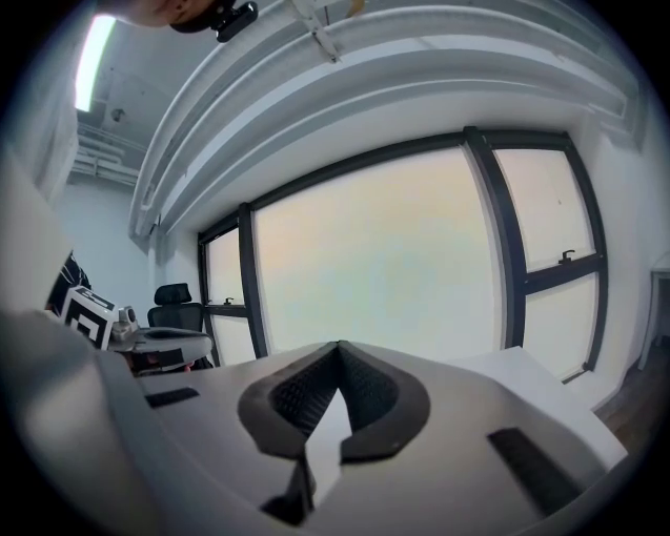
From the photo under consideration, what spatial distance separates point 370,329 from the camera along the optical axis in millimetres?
878

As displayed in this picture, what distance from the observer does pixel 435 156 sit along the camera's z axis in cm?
71.8

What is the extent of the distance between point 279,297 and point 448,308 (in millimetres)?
1093

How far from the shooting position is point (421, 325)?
0.77 meters

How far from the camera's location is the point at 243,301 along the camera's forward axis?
1284 millimetres

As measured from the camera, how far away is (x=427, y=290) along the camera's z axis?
0.76 m

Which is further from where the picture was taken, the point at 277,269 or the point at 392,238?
the point at 277,269

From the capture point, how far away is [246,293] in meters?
1.16

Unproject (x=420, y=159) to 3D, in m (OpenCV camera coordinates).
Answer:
(0.505, -0.644, 0.756)

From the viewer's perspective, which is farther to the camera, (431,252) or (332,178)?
(332,178)

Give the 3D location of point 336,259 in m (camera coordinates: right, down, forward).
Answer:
(0.006, -0.055, 0.961)

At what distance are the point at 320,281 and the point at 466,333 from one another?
0.91 meters

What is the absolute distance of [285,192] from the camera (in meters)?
1.08

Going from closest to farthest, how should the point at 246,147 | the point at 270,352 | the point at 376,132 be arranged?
the point at 376,132 → the point at 246,147 → the point at 270,352

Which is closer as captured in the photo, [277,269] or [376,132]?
[376,132]

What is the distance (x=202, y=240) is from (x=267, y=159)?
140.6 centimetres

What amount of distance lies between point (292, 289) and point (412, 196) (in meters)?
0.96

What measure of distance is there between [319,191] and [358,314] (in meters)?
0.84

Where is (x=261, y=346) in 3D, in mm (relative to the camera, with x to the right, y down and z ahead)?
(-589, 631, 1139)

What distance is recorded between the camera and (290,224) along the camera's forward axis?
3.605 feet

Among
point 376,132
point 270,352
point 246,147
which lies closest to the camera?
point 376,132

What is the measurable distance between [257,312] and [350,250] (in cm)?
87.7

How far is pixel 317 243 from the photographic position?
1.01m
